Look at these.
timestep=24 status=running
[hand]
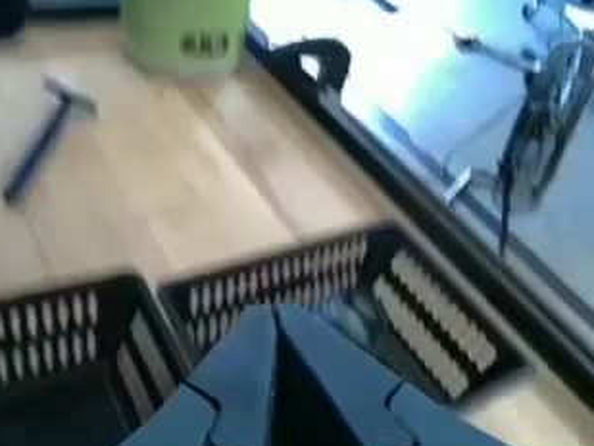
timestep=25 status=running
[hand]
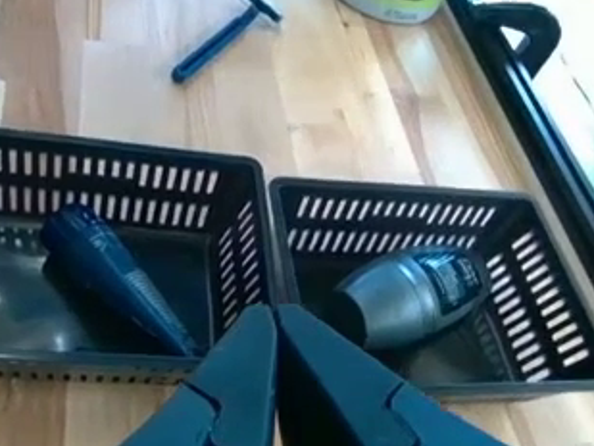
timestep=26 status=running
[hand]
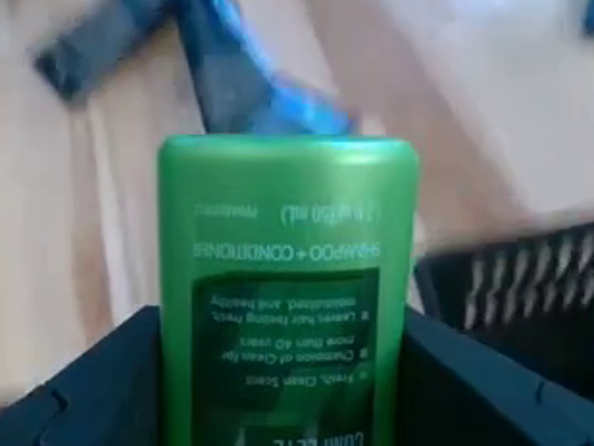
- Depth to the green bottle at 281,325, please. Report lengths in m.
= 0.084
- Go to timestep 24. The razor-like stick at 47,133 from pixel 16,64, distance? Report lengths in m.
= 0.096
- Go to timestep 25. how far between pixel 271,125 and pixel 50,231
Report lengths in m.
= 0.172
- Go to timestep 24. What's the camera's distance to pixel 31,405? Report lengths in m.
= 0.267
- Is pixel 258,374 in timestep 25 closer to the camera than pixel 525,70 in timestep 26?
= Yes.
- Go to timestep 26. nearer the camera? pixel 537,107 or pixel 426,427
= pixel 426,427
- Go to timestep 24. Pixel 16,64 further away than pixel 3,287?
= Yes.
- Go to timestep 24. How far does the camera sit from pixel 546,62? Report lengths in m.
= 1.736
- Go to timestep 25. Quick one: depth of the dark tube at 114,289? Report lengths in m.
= 0.264
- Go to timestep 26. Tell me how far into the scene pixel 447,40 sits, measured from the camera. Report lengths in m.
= 0.308
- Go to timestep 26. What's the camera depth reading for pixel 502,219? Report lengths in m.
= 0.261
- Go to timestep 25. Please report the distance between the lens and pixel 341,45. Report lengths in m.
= 0.481
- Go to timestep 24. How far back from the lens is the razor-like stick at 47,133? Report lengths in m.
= 0.393
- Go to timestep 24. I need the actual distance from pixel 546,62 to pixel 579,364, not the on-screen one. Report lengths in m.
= 1.529
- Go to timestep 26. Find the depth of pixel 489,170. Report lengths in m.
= 0.272
